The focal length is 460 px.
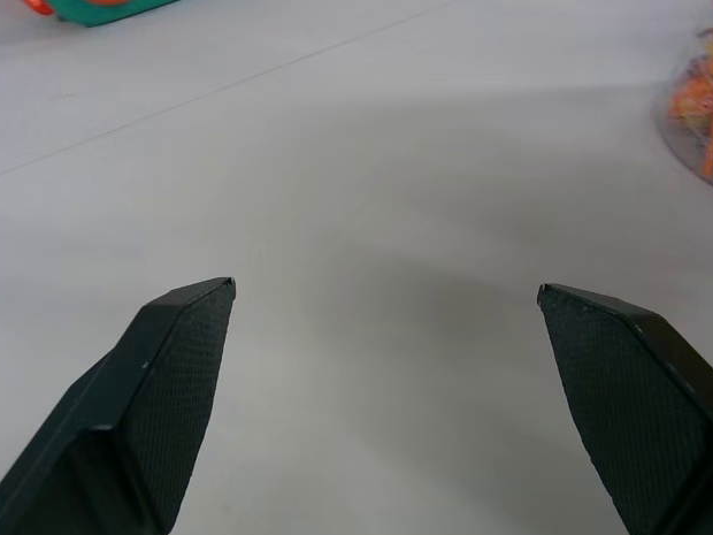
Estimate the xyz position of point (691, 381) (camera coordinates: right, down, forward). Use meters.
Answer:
(0.046, 0.016, 0.061)

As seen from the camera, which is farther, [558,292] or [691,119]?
[691,119]

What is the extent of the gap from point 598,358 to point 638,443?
0.61 inches

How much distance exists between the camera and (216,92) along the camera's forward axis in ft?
0.949

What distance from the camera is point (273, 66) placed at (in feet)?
1.008

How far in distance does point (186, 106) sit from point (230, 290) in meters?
0.224

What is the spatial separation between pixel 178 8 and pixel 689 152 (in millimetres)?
406

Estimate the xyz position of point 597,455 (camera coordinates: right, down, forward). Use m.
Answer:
(0.042, 0.033, 0.078)

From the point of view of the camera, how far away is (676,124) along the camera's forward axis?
23.2 centimetres

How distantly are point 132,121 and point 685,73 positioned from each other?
1.028 ft

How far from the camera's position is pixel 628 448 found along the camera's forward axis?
7.0 cm

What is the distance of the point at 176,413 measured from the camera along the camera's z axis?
69 millimetres

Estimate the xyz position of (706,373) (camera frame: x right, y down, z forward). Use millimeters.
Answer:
(49, 15, 63)

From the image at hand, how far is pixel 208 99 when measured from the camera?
0.929 ft

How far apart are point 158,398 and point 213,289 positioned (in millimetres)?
28

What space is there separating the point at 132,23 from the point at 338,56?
20.6 centimetres

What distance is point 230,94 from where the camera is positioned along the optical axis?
11.24 inches

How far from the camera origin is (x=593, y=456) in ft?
0.259

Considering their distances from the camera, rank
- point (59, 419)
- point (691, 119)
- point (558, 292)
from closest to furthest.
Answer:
point (59, 419)
point (558, 292)
point (691, 119)

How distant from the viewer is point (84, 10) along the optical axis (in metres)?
0.361

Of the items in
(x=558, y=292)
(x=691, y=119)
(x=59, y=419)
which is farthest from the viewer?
(x=691, y=119)

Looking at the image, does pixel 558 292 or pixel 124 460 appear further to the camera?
pixel 558 292

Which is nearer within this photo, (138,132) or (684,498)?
(684,498)
